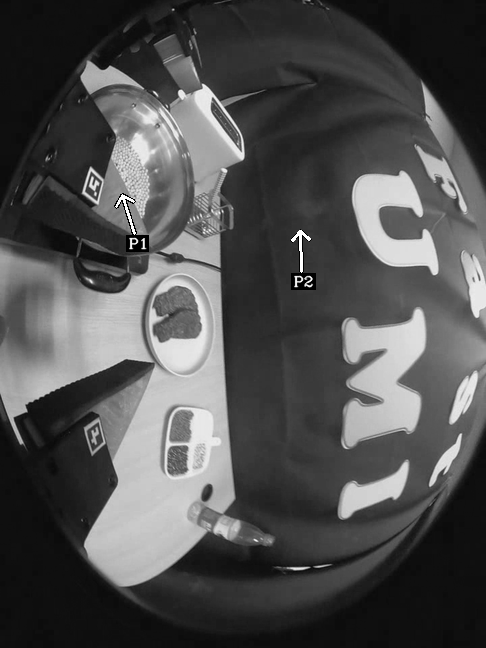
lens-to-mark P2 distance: 0.529 m
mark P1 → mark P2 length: 0.539 m
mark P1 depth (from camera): 0.088 m
